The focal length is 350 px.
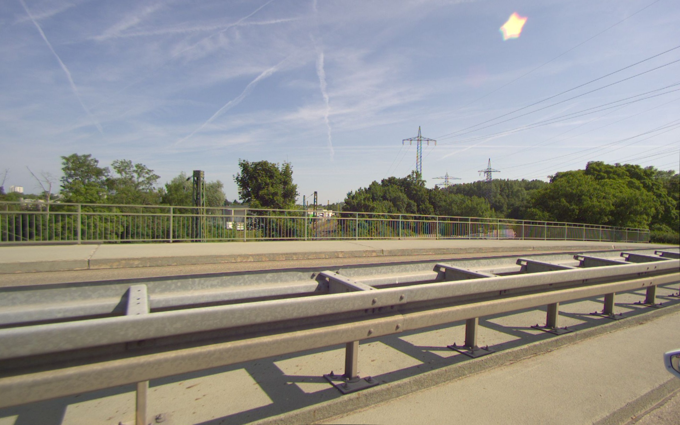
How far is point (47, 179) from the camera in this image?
4387 centimetres

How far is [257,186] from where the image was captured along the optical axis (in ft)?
58.5

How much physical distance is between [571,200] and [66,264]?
3351cm

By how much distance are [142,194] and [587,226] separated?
52.3 meters

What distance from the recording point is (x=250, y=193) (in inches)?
696

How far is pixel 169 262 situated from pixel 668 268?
9.86 meters

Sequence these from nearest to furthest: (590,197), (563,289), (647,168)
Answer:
(563,289) → (590,197) → (647,168)

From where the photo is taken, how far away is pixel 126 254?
8.64 m

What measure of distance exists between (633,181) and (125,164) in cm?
6488

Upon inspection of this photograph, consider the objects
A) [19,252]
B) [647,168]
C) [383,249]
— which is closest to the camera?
[19,252]

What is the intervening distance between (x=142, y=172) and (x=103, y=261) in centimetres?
4959

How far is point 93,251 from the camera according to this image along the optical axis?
8.89 m

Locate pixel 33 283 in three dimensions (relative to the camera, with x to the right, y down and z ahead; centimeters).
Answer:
(-550, 117, 621)

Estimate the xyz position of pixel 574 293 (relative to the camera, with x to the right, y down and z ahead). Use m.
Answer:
(2.27, 0.73, 3.41)

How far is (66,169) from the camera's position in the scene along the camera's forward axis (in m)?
47.5

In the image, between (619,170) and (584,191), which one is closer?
(584,191)

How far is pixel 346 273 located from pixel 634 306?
16.5 ft

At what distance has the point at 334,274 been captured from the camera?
25.7 feet

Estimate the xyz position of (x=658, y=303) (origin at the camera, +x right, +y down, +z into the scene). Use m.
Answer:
(4.67, 1.26, 5.15)

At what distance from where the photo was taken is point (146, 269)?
312 inches

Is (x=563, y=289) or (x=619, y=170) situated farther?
(x=619, y=170)

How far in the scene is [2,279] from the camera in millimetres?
6555
